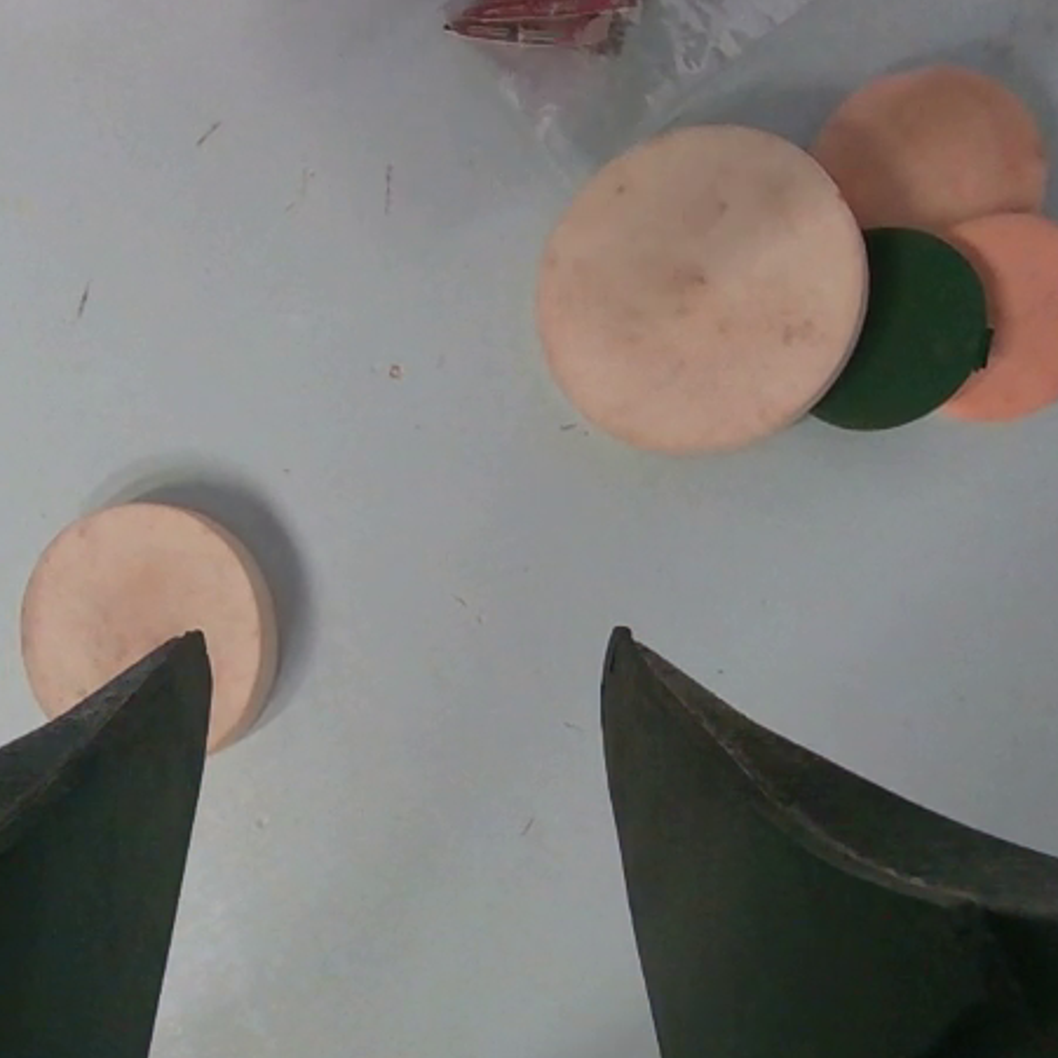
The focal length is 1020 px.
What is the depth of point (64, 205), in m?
0.349
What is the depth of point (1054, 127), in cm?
26.6
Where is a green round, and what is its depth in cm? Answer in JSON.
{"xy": [925, 334], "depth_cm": 25.6}
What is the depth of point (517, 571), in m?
0.305
